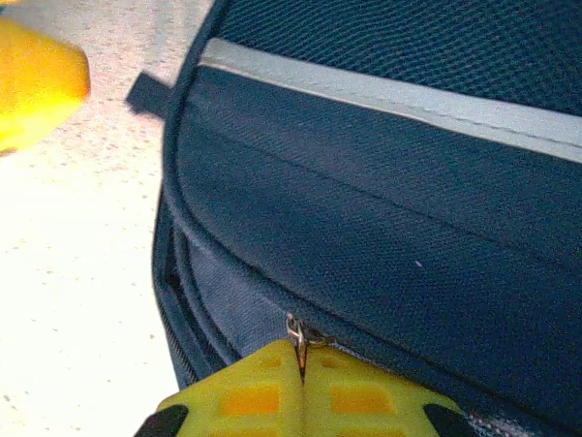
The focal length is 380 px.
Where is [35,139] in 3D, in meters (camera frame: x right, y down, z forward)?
(-0.082, -0.025, 0.122)

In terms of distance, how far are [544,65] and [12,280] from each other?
352mm

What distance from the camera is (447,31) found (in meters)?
0.101

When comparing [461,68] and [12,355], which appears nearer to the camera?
[461,68]

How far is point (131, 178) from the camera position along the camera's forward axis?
27.9 centimetres

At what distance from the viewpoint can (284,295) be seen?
0.292 ft

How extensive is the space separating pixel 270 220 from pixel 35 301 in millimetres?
261

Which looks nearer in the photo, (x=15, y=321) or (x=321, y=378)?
(x=321, y=378)

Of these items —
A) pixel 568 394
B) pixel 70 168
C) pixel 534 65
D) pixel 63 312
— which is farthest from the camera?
pixel 70 168

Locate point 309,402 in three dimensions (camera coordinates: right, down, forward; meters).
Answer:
(0.003, 0.031, 0.063)

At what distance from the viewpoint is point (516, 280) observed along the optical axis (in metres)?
0.077

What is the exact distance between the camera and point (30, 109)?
10.8cm

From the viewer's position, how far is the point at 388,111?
0.325ft

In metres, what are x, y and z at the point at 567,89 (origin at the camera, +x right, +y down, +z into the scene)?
(0.064, -0.030, 0.086)

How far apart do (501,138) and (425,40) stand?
3.6 cm

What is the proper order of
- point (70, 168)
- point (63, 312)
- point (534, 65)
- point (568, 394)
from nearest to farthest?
point (568, 394) → point (534, 65) → point (63, 312) → point (70, 168)

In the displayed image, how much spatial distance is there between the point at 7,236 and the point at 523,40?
0.363 m

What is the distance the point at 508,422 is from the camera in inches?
2.68

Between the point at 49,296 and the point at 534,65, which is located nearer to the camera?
the point at 534,65

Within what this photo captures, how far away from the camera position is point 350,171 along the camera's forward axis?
98mm

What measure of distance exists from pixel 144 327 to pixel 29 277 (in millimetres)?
116

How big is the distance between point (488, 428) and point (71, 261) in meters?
0.287

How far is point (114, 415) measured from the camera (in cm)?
23.1
